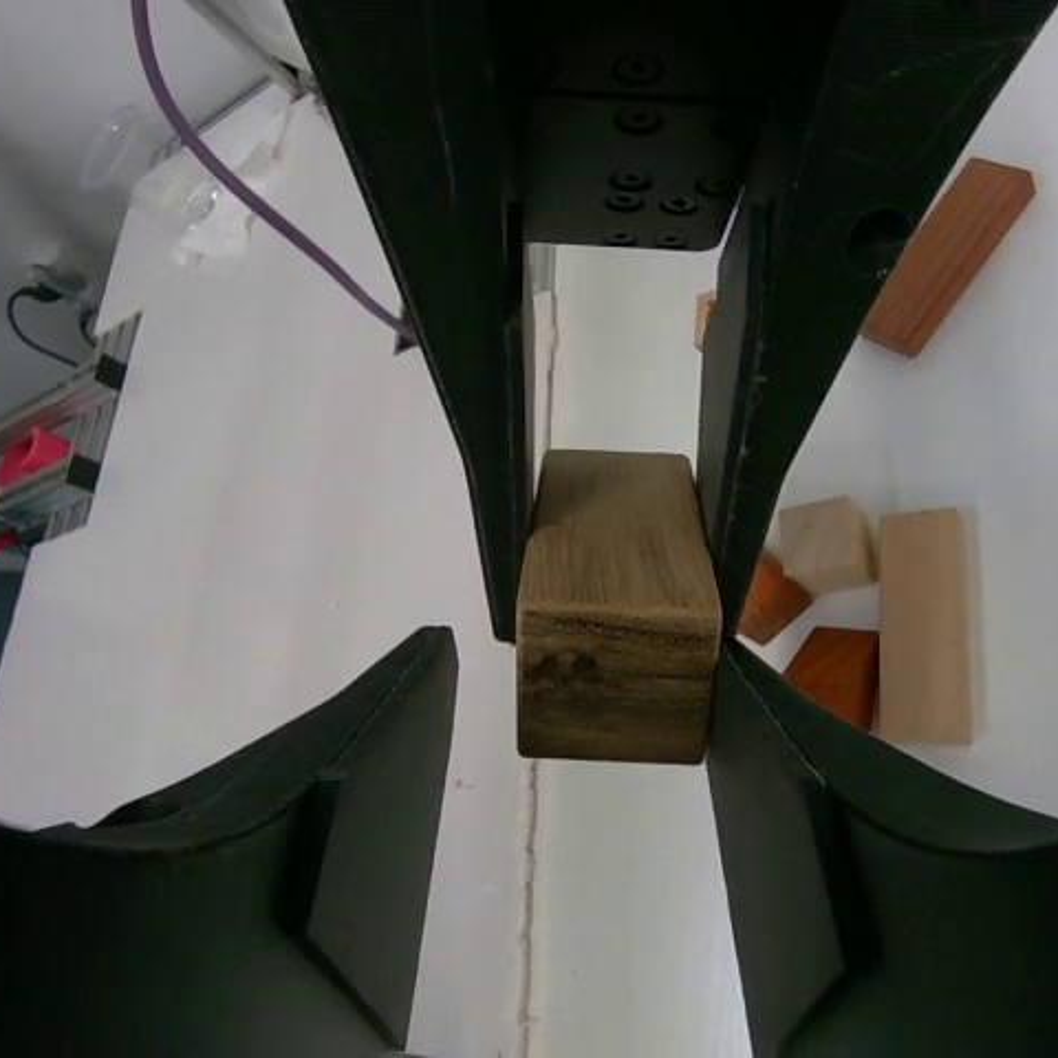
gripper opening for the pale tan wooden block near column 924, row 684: 3 cm
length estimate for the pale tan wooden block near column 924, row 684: 9 cm
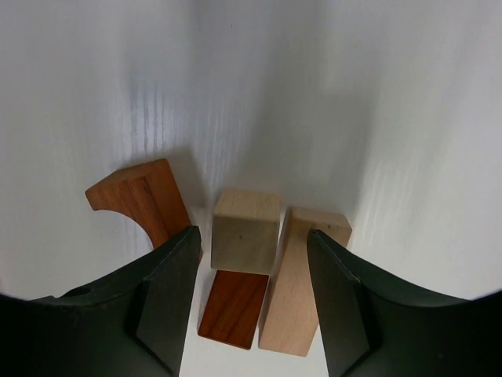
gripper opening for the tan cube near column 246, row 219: 3 cm
